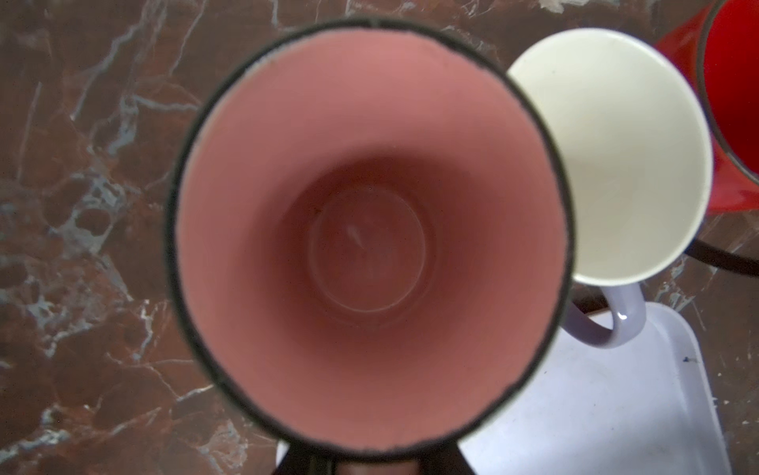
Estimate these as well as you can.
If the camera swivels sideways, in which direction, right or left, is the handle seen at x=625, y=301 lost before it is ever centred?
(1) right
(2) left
(2) left
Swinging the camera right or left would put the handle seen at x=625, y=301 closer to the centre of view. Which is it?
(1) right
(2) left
(1) right
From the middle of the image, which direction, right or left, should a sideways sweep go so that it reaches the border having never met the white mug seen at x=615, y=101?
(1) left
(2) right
(1) left
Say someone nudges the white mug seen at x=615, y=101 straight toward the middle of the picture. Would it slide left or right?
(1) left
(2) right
(1) left
